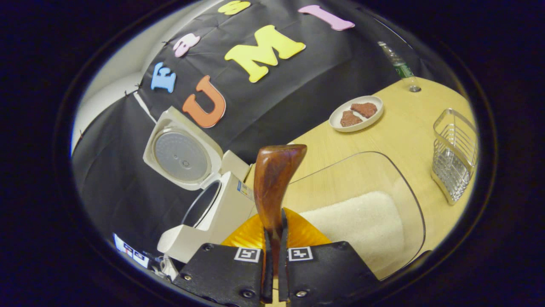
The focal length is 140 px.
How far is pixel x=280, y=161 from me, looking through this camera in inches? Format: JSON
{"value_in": 3.2}
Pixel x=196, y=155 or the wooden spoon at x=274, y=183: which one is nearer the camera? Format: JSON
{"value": "wooden spoon at x=274, y=183"}
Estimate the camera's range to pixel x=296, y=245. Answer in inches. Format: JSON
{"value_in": 3.0}
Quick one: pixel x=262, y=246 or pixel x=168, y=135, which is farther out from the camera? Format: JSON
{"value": "pixel x=168, y=135"}
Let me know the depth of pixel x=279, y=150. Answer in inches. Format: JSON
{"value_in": 3.2}
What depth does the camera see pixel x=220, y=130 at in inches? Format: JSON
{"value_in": 28.9}
